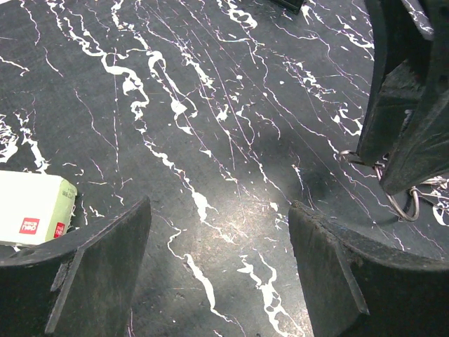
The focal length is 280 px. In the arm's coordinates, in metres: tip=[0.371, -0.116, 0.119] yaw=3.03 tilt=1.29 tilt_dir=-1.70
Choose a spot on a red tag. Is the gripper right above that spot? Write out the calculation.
Red tag: at (29, 227)
Spot straight below the gripper: (210, 239)
Offset right in the image: about -0.139 m
Offset up in the image: about 0.000 m
Image right, in the arm's axes = (cos(yaw), sin(yaw)) = (cos(3.03), sin(3.03)) = (-0.994, 0.111)
Image up, in the arm's axes = (-sin(yaw), cos(yaw)) = (-0.111, -0.994)
Move = offset right * image right + offset up * image up = -0.139 * (-0.994, 0.111) + 0.000 * (-0.111, -0.994) = (0.138, -0.015) m
Target = tip + move = (0.371, -0.116) + (0.138, -0.015) = (0.509, -0.131) m
Distance to move = sqrt(0.138^2 + (-0.015)^2) = 0.139 m
Lined up (within 0.02 m)? 0.139 >= 0.02, so no
